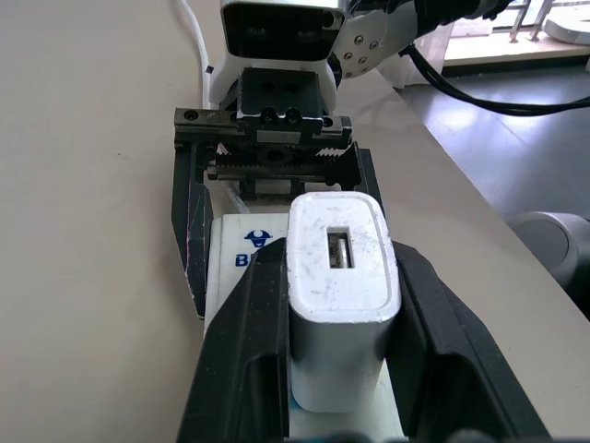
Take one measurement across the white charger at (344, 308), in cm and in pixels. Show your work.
Real size: about 5.6 cm
Edges: (340, 191), (348, 411)
Apparent size = sqrt((348 - 340)^2 + (411 - 191)^2) = 220 px
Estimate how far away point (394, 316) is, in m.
0.070
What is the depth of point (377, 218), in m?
0.088
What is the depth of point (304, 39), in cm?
13.3
